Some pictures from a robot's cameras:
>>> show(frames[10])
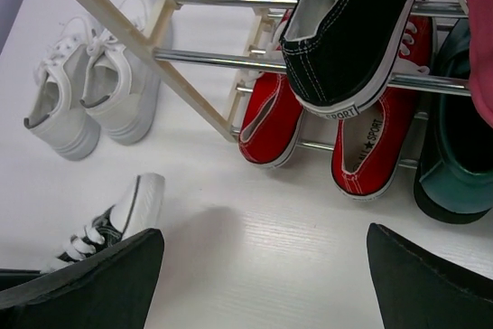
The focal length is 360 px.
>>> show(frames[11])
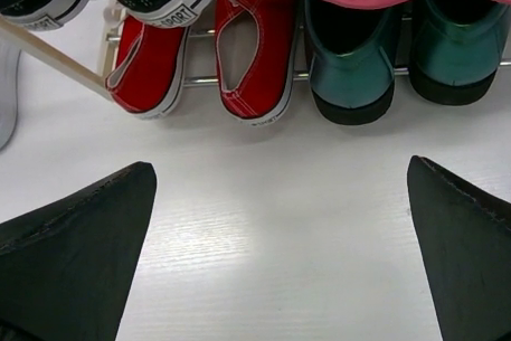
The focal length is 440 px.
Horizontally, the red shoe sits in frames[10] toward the right.
